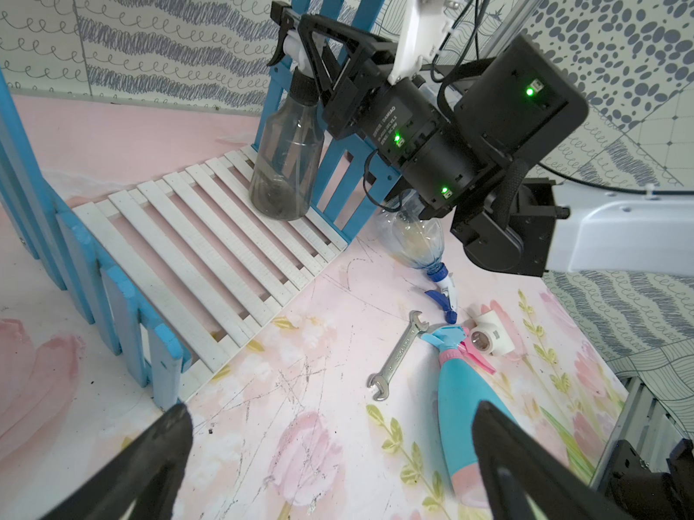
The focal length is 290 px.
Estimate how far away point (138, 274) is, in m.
0.28
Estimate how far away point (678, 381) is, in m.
0.57
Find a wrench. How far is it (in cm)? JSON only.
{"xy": [379, 380], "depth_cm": 35.2}
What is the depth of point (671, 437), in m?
0.55
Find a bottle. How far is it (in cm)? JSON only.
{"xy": [286, 165], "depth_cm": 33.1}
